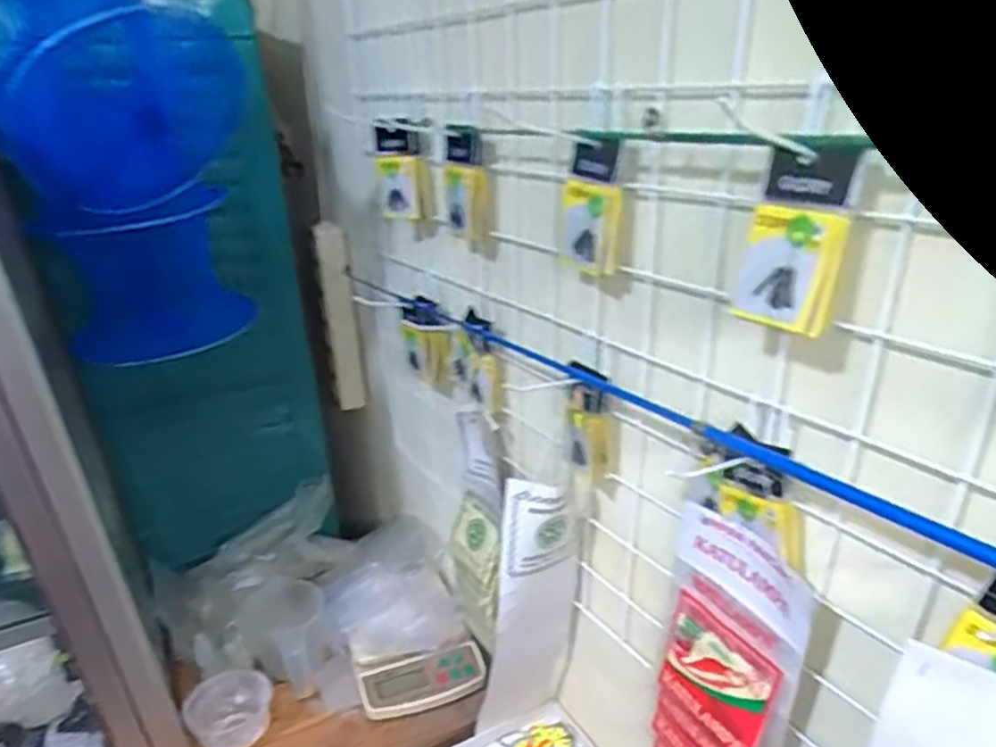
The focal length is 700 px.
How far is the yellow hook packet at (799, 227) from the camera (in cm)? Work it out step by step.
Opposite edges: (825, 141), (781, 331)
True size ≈ 10.2 cm
Size in the image = √((825 - 781)² + (331 - 141)²) = 195 px
Distance = focal length · true size / size in the image = 700 · 10.2 / 195 = 36.6 cm
